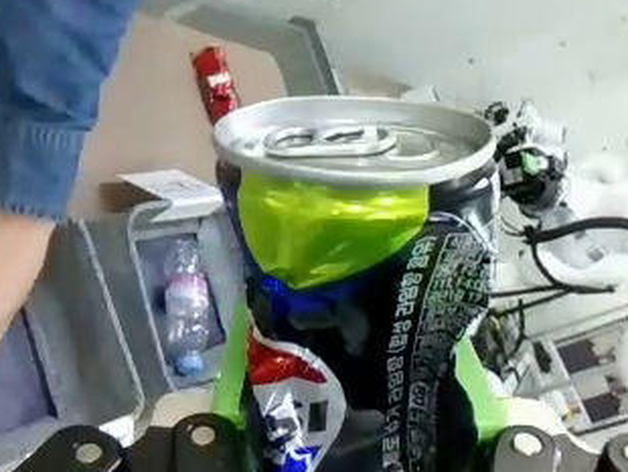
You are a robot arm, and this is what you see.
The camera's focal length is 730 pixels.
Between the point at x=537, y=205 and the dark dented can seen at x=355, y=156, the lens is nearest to the dark dented can seen at x=355, y=156.
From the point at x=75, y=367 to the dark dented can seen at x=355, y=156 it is 67.6 centimeters.
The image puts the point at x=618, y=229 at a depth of 112.3 centimeters.
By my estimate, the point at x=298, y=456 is 12.4 centimeters from the camera.
